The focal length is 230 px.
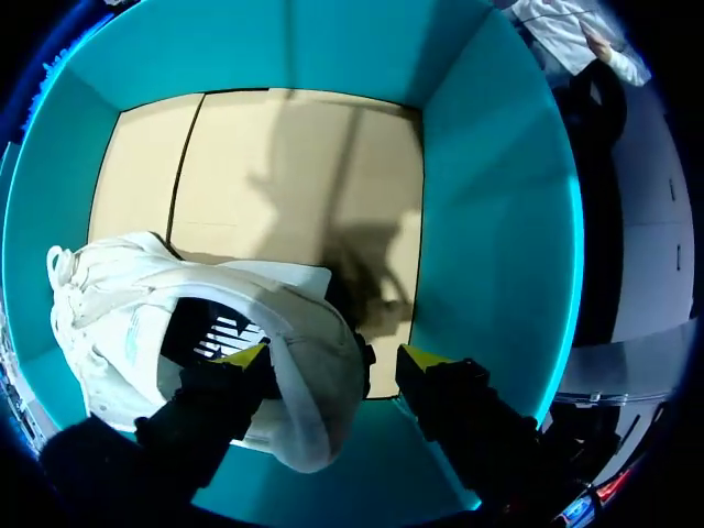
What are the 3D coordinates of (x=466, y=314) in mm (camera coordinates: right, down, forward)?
(68, 28, 114)

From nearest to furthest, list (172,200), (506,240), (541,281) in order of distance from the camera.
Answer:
(541,281) < (506,240) < (172,200)

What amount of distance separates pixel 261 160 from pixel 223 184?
0.119ft

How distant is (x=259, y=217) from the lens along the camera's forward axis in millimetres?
167

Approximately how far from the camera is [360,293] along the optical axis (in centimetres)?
17.8

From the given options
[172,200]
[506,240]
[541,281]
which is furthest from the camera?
[172,200]

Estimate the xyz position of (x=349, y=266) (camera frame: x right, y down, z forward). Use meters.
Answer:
(0.003, 0.003, 0.176)

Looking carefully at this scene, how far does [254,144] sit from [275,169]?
3.2cm

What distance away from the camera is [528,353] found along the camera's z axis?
66mm

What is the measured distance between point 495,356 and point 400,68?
20.4 centimetres

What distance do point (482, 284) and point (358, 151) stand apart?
0.138m

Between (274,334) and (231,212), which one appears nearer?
(274,334)

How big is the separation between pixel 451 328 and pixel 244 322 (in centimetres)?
12.6

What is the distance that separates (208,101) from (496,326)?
0.285 m

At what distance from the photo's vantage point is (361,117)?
174mm

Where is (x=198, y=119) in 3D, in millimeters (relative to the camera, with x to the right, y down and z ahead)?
(-139, -136, 156)

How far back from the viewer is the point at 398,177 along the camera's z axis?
180 mm

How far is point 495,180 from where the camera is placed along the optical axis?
0.095 meters

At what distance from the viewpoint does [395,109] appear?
17.8cm

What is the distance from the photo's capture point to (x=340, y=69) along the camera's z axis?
5.54 inches

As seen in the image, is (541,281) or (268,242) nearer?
(541,281)

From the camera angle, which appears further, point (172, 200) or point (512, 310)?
point (172, 200)

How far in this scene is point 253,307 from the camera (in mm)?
80
